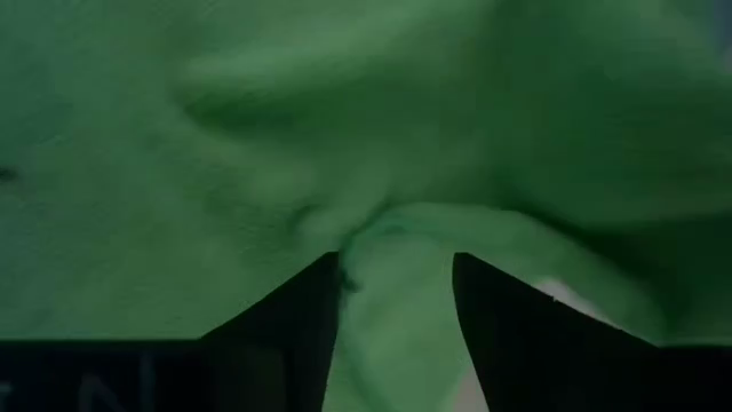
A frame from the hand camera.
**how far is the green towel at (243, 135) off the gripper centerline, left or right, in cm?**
4.7 centimeters to the left

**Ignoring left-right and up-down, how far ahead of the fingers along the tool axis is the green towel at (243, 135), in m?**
0.014 meters

